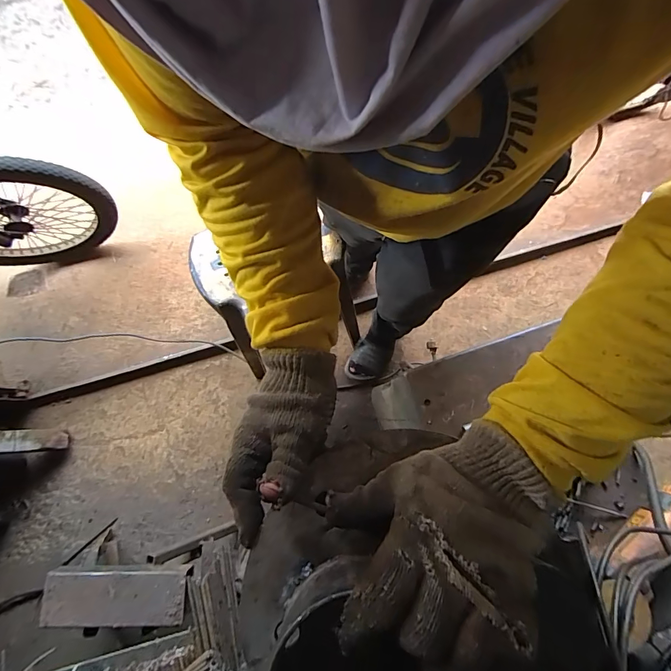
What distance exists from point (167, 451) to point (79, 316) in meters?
0.52

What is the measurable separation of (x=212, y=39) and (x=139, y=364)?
3.704 feet

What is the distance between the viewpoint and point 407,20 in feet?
0.47

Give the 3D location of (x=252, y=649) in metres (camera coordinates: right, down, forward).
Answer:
(-0.059, 0.225, 0.281)

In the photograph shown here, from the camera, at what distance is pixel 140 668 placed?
0.65m

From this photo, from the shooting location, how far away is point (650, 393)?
0.23 metres

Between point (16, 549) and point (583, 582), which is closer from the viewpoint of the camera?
point (583, 582)

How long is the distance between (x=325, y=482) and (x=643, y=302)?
9.55 inches

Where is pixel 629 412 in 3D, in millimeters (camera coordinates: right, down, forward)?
(171, 45, 228)

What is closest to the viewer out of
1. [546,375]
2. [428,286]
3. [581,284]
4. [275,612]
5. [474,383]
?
[546,375]

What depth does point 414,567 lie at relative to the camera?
0.703 feet

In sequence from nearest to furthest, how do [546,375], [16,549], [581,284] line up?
[546,375]
[16,549]
[581,284]

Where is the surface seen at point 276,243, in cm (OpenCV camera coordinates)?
(-4.8, -7.5, 31.8)

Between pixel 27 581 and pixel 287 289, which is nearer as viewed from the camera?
pixel 287 289

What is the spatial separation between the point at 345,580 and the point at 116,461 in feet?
3.58

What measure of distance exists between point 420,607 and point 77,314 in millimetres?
1364

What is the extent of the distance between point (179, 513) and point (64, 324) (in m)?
0.68

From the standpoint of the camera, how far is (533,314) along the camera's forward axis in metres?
1.23

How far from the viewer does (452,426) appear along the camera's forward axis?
25.47 inches

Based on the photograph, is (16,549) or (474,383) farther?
(16,549)

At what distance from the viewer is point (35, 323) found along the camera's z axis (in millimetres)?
1226

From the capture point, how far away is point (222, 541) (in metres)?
1.01

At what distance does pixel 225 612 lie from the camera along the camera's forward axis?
667 millimetres
